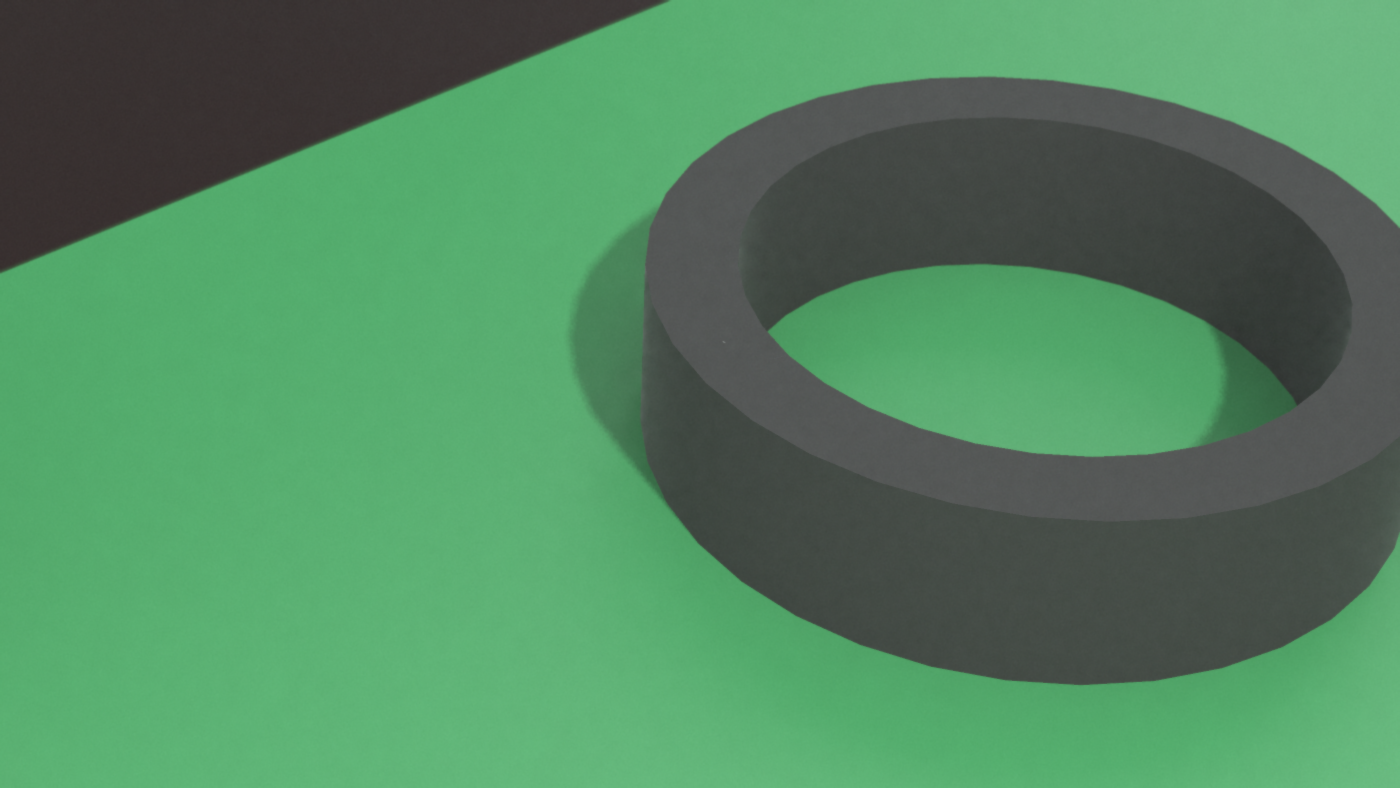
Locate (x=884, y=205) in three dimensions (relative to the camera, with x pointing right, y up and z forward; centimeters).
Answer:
(2.6, 2.6, 34.1)

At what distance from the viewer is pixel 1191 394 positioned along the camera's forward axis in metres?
0.327

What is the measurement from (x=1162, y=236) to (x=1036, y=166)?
2.0cm

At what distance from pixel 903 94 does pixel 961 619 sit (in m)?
0.093

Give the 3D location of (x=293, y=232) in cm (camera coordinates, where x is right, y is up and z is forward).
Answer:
(-5.8, 2.3, 35.1)

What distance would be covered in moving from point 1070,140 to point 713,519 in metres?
0.083

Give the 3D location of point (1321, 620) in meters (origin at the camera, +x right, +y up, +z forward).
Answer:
(0.073, -0.027, 0.290)

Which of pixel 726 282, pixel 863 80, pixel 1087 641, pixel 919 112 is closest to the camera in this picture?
pixel 1087 641

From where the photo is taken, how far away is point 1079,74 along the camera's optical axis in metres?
0.398

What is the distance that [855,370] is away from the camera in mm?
329

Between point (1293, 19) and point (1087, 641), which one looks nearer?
point (1087, 641)

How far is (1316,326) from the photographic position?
31.8 centimetres

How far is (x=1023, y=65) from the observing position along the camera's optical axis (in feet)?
1.311

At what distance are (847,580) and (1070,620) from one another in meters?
0.026

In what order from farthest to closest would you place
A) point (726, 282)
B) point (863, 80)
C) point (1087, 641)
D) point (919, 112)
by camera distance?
point (863, 80) > point (919, 112) > point (726, 282) > point (1087, 641)

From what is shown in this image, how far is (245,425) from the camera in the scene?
31.4cm

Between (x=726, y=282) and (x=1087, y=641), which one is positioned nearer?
(x=1087, y=641)

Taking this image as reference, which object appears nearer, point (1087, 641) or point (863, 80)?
point (1087, 641)

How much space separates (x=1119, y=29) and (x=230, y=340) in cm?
16.5

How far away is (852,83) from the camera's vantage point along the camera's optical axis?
39.2 cm

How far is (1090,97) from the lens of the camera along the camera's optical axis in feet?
1.123

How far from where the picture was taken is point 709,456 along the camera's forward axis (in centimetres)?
28.9

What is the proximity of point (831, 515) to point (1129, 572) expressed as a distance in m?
0.034
